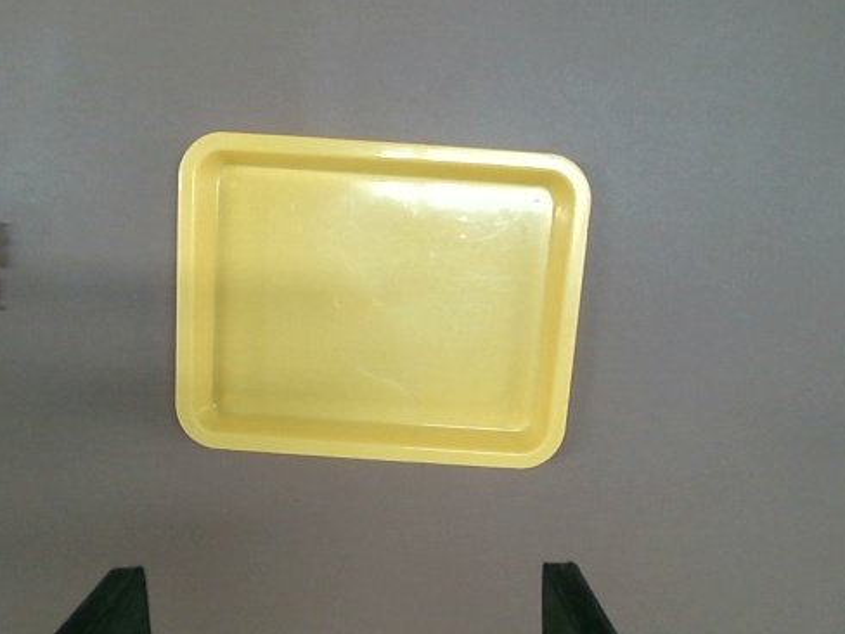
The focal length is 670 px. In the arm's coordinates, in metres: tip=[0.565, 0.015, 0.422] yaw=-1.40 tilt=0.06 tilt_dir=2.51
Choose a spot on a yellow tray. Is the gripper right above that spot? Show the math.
Yellow tray: at (383, 300)
Going straight down, the gripper lands at: (392, 325)
Error right in the image ≈ -0.007 m
Error up in the image ≈ 0.022 m
Image right, in the arm's axes = (cos(yaw), sin(yaw)) = (cos(-1.40), sin(-1.40)) = (0.170, -0.985)
Image up, in the arm's axes = (-sin(yaw), cos(yaw)) = (0.985, 0.170)
Move = error right · image right + error up · image up = -0.007 · (0.170, -0.985) + 0.022 · (0.985, 0.170) = (0.020, 0.011) m
New position = tip + move = (0.565, 0.015) + (0.020, 0.011) = (0.585, 0.026) m
Distance to move = √(0.020² + 0.011²) = 0.023 m
Lined up (within 0.02 m)? 0.023 ≥ 0.02, so no
